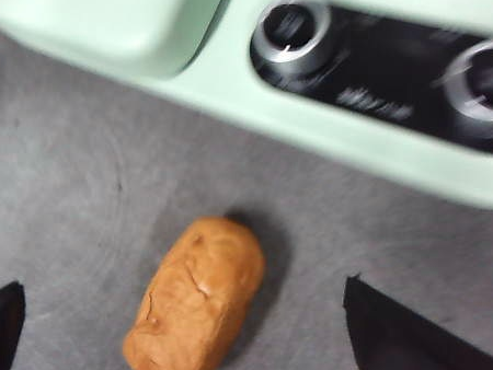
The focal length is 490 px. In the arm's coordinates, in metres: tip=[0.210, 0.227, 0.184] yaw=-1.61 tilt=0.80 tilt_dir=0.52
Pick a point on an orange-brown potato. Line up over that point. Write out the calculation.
Orange-brown potato: pixel (205, 282)
Where the gripper would land: (330, 312)
Error right in the image ~ -0.049 m
Error up in the image ~ 0.012 m
Image right, in the arm's axes = (cos(yaw), sin(yaw)) = (cos(-1.61), sin(-1.61)) = (-0.039, -0.999)
Image up, in the arm's axes = (-sin(yaw), cos(yaw)) = (0.999, -0.039)
Move = error right * image right + error up * image up = -0.049 * (-0.039, -0.999) + 0.012 * (0.999, -0.039) = (0.014, 0.048) m
Goal = tip + move = (0.210, 0.227) + (0.014, 0.048) = (0.224, 0.275) m
Length of the move = sqrt(0.014**2 + 0.048**2) = 0.050 m
Already lined up (within 0.02 m)? 0.050 >= 0.02, so no
